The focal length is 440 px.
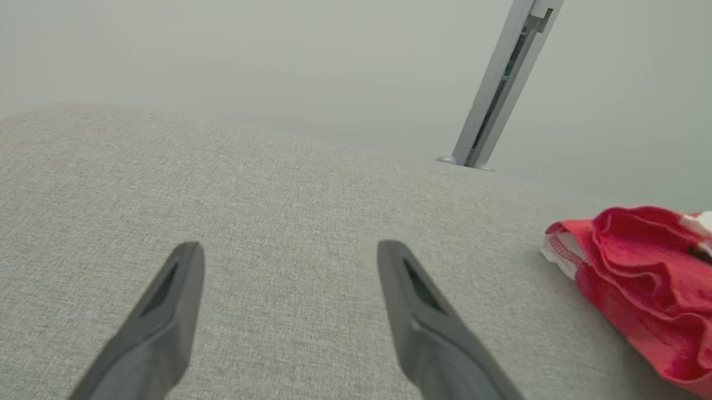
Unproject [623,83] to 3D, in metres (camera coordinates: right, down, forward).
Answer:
(0.433, -0.189, 0.769)

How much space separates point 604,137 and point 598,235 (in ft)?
2.053

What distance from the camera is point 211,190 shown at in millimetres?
310

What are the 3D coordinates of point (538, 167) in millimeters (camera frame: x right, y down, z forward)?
(332, -59, 850)

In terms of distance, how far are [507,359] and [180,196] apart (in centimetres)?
22.8

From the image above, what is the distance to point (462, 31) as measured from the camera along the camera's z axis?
729mm

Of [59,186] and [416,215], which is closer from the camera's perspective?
[59,186]

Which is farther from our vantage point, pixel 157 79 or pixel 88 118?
pixel 157 79

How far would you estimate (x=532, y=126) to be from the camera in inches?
31.90

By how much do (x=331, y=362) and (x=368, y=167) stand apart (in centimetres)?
24.1

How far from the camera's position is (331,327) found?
0.736 feet

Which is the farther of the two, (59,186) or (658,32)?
(658,32)

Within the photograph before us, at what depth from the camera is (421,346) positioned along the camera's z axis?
78mm

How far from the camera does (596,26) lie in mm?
723

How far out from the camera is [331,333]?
220 millimetres

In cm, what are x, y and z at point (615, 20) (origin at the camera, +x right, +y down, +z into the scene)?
(39.2, -27.3, 71.8)

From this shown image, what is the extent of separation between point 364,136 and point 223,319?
0.635 metres

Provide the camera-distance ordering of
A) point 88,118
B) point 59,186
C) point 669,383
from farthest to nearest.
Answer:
point 88,118, point 59,186, point 669,383

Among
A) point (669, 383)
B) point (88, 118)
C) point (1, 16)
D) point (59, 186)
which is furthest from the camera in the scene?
point (1, 16)

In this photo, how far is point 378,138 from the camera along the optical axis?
0.818 m

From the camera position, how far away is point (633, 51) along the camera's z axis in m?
0.742

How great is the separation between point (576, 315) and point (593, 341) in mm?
20

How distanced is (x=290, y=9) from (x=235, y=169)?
0.458 meters
